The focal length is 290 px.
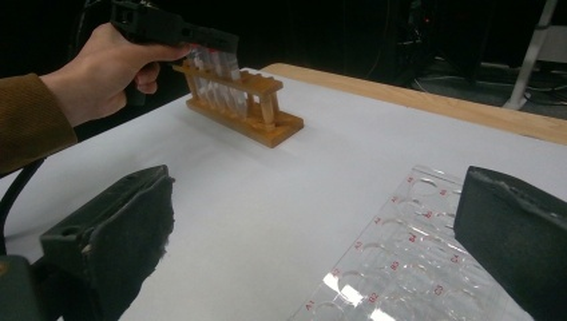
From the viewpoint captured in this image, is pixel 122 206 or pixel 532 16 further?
pixel 532 16

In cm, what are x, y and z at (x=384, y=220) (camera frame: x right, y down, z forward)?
(6.8, 4.0, 19.3)

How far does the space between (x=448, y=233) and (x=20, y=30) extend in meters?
1.02

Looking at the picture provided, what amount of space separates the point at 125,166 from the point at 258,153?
20.0 cm

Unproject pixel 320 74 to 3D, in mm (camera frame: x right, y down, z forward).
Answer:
(82, -189, 641)

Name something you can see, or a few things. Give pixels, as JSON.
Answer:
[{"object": "clear plastic well plate", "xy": [413, 266]}]

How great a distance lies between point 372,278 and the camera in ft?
0.53

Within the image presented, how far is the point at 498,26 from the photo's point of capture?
67.18 inches

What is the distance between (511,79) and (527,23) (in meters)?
0.31

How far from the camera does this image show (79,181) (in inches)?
16.15

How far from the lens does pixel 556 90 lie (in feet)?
4.93

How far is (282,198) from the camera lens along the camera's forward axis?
323 mm

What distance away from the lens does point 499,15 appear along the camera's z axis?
1676 millimetres

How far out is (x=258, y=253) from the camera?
270mm

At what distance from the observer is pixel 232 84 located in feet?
1.31

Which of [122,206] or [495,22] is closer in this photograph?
[122,206]

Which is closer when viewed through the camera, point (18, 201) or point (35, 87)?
point (35, 87)

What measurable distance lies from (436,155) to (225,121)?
1.008 ft
